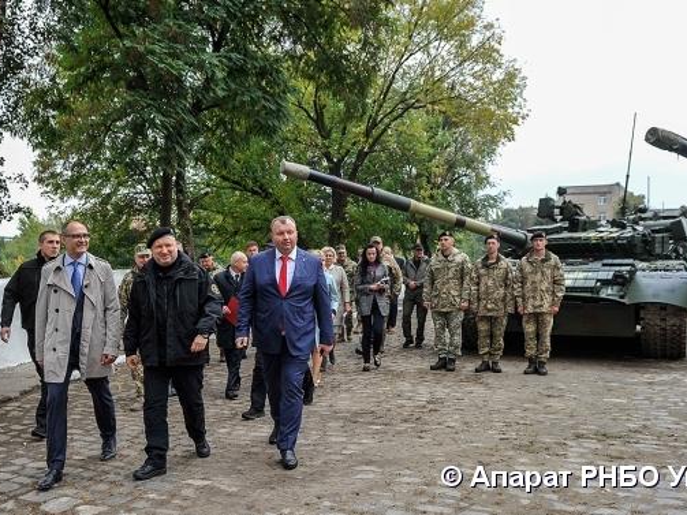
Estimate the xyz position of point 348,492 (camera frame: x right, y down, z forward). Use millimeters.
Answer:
(34, 1433, 4461)

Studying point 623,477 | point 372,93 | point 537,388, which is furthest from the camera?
point 372,93

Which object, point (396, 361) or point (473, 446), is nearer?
point (473, 446)

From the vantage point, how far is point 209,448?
5.50 meters

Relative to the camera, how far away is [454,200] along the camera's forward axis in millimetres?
27236

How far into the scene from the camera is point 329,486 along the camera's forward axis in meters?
4.59

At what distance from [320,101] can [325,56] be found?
7.56 m

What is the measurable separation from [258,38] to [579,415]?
9.07 meters

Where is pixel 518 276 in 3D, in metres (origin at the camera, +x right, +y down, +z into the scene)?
(2.23, 0.24, 9.26)

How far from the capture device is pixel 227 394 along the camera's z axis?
7807 mm

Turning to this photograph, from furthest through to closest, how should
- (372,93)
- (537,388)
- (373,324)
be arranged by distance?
(372,93)
(373,324)
(537,388)

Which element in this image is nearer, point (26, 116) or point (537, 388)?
point (537, 388)

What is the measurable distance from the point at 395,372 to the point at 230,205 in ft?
44.7

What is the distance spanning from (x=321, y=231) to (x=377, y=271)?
11216mm

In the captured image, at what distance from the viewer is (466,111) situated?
69.7 ft

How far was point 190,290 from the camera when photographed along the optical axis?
201 inches

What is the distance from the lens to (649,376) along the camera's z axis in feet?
29.3

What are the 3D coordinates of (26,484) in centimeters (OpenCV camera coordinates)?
(-208, 149, 483)

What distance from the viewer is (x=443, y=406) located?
712cm

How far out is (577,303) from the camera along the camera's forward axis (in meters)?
9.90

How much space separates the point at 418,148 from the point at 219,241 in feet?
22.6

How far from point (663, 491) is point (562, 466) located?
27.6 inches

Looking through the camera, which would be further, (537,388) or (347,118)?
(347,118)
